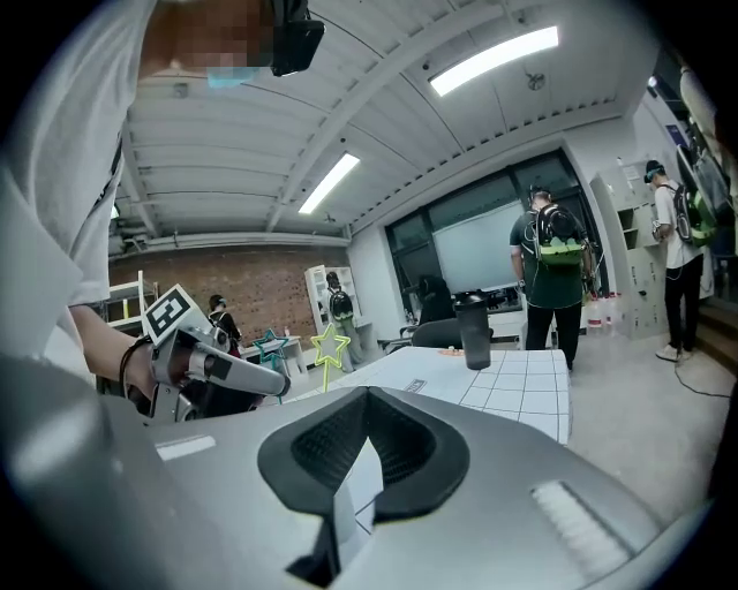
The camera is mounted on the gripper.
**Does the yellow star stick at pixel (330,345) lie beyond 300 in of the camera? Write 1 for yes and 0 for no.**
0

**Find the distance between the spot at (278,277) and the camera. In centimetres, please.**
309.4 cm.

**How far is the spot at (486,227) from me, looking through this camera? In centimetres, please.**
Close to 240.7 cm.

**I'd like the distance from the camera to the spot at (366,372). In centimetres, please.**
Approximately 59.0 cm.

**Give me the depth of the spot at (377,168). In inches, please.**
About 86.6 in.

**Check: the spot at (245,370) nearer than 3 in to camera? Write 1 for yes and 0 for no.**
0

